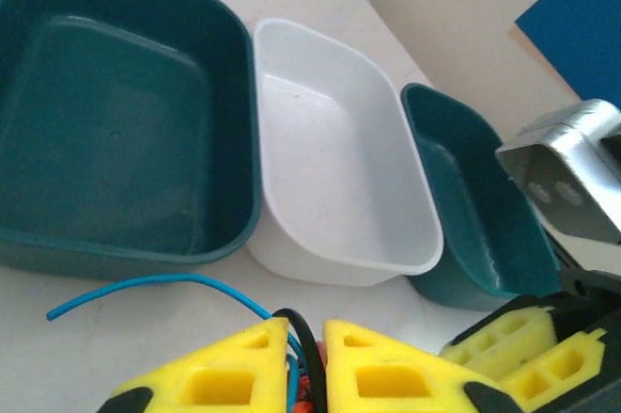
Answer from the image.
forward reach from the fingertips to the white tray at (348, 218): 265 millimetres
sideways offset of the white tray from fingertips: right by 40 millimetres
